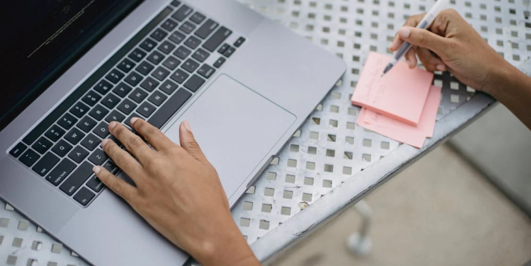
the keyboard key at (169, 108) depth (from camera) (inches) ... 31
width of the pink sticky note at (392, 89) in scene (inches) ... 3
